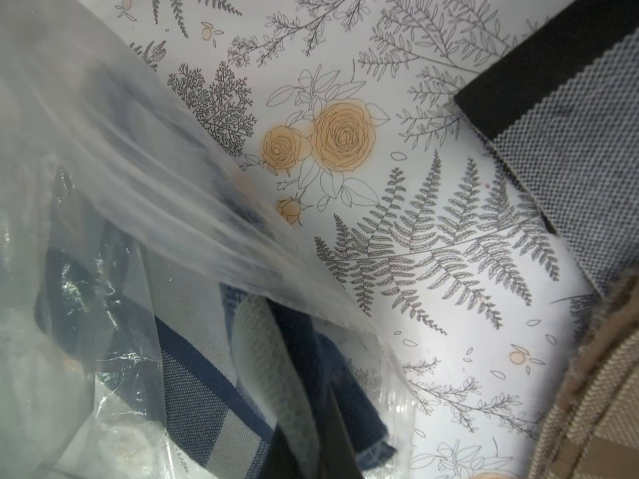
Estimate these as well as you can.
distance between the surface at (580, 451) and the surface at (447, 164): 15.6 cm
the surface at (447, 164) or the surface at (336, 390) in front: The surface at (336, 390)
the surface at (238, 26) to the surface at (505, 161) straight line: 18.0 cm
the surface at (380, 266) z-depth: 17.7 cm
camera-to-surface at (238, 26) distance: 17.7 cm
